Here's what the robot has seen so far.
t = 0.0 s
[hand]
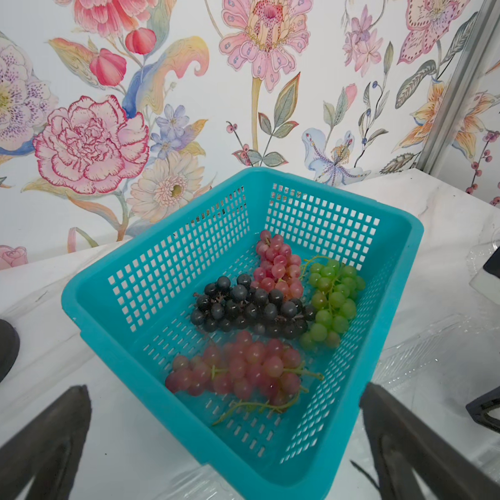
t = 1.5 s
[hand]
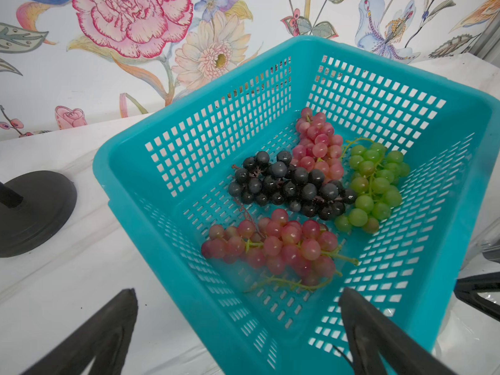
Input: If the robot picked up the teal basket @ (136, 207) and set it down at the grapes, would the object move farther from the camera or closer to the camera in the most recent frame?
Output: farther
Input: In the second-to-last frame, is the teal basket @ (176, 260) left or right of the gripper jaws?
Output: left
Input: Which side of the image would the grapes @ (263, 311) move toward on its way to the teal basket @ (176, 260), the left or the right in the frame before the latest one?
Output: left
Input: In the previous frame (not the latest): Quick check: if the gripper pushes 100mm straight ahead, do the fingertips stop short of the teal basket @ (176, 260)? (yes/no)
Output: yes
